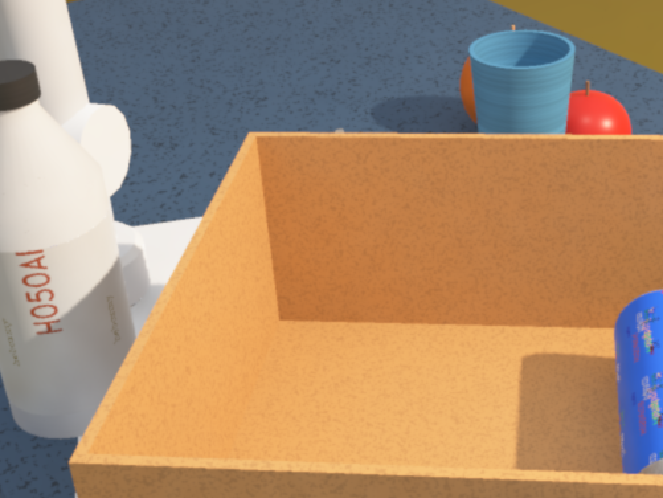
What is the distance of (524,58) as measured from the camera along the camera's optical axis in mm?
743

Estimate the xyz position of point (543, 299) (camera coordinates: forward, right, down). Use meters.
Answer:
(0.635, 0.117, 0.028)

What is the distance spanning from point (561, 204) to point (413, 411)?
13.3 centimetres

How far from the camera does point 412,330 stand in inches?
25.69

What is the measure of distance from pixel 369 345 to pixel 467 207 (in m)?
0.10

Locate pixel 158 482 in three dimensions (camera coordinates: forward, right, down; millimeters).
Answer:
(398, -58, 79)

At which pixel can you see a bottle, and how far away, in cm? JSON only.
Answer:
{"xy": [41, 254], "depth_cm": 54.9}

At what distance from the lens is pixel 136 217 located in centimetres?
80.1

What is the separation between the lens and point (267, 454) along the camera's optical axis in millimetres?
572

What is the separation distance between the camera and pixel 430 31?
107.2cm

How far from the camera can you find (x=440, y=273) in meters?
0.64

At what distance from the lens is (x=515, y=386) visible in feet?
1.97

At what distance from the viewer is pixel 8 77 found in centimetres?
53.2

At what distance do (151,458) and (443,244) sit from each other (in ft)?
0.89
